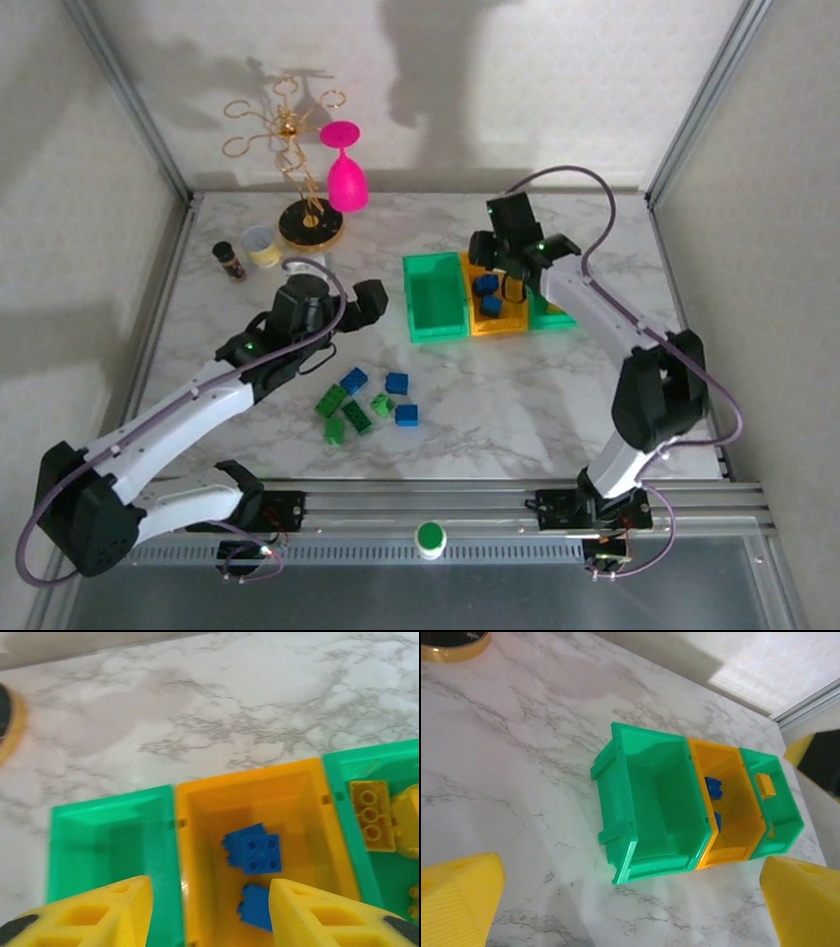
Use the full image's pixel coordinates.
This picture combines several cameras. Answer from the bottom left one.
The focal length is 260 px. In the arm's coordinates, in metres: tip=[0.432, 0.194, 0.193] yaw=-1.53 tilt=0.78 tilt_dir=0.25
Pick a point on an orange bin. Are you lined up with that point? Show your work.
Orange bin: pixel (298, 799)
Going straight down, the gripper lands at: (245, 883)
Error right in the image: about 0.055 m
Error up in the image: about 0.081 m
Image right, in the arm's axes = (cos(yaw), sin(yaw)) = (cos(-1.53), sin(-1.53)) = (0.041, -0.999)
Image up, in the arm's axes = (-sin(yaw), cos(yaw)) = (0.999, 0.041)
Move = error right * image right + error up * image up = 0.055 * (0.041, -0.999) + 0.081 * (0.999, 0.041) = (0.083, -0.052) m
Goal = tip + move = (0.432, 0.194) + (0.083, -0.052) = (0.515, 0.142) m
Distance to move = sqrt(0.083^2 + (-0.052)^2) = 0.098 m
Lined up (within 0.02 m)? 0.098 >= 0.02, so no
